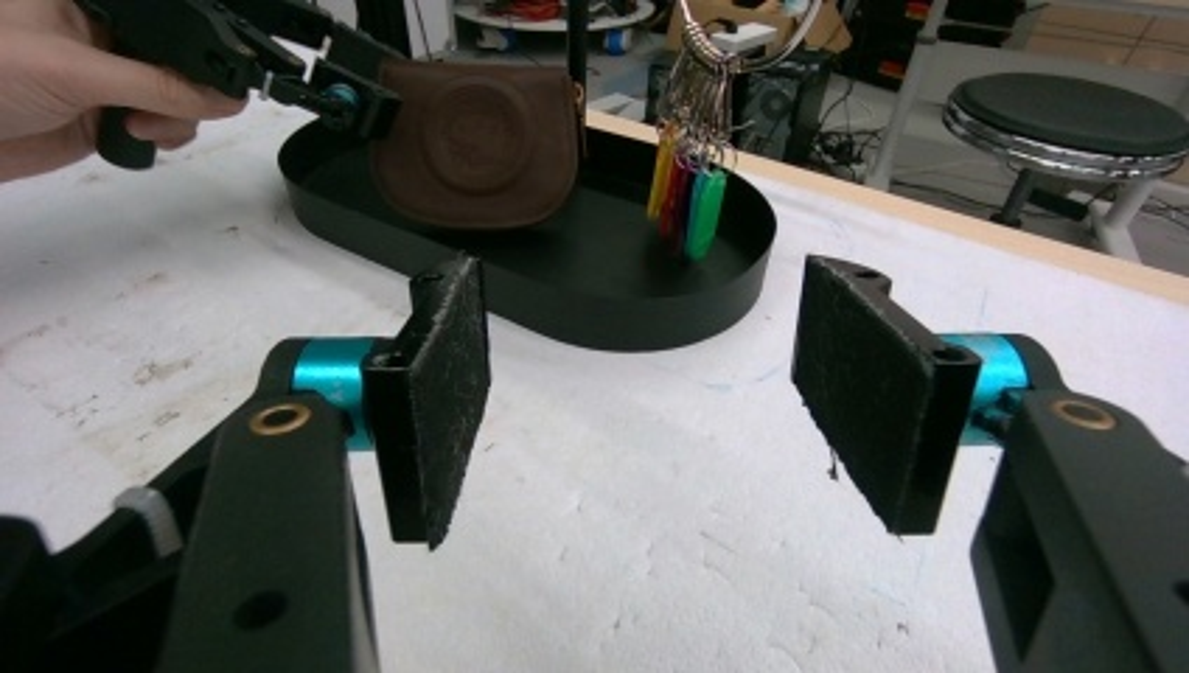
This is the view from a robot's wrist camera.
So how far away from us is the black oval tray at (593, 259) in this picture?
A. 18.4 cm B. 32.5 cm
B
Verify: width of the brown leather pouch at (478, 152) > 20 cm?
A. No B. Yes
A
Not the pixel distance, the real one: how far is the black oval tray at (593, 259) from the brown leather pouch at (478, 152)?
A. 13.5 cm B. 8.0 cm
B
